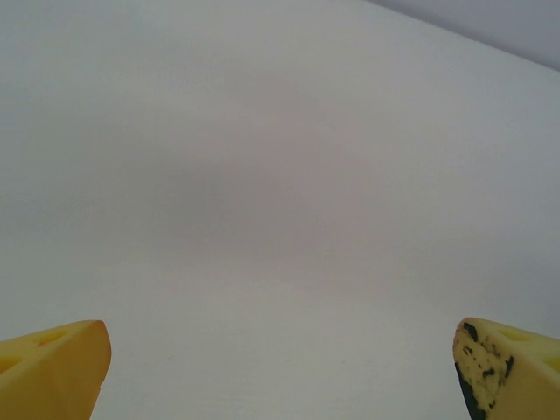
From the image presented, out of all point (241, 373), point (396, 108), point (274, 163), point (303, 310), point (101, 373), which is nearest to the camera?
point (101, 373)

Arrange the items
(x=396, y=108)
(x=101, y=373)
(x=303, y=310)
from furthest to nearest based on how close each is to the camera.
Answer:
(x=396, y=108)
(x=303, y=310)
(x=101, y=373)

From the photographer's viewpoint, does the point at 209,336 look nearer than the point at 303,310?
Yes

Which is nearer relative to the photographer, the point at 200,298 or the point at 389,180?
the point at 200,298

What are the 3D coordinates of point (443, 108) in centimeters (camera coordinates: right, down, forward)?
(18.8, -11.4, 38.6)

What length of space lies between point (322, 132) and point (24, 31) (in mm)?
258

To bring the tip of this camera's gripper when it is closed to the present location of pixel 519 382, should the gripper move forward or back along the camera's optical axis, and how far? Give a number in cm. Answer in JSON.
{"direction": "back", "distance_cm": 2.4}

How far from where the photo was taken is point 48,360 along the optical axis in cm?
7.2

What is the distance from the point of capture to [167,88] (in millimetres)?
289

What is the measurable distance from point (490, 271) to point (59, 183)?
1.221 ft

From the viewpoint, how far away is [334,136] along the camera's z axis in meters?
0.324

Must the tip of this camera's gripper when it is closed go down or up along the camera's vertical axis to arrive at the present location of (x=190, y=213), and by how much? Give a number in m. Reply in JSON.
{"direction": "up", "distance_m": 0.032}

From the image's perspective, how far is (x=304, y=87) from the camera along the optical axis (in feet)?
1.100

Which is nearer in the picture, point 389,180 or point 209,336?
point 209,336

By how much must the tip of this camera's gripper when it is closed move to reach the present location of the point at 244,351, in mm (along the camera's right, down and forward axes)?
(-24, 62, 140)

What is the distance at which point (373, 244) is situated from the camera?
29.4 cm

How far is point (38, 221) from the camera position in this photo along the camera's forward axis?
224 millimetres

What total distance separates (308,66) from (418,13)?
0.682 feet

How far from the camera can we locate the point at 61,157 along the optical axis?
9.58 inches

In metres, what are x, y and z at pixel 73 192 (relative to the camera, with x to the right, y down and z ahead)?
(-0.141, -0.012, 0.237)

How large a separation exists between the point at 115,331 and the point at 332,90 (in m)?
0.283

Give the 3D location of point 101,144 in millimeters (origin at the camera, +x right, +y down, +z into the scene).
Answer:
(-132, -49, 255)

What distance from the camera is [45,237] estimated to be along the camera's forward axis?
22.2 centimetres

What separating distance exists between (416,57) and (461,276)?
10.27 inches

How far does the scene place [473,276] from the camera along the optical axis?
314mm

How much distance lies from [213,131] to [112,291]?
5.75 inches

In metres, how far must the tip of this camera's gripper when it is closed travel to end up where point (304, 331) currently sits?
0.167
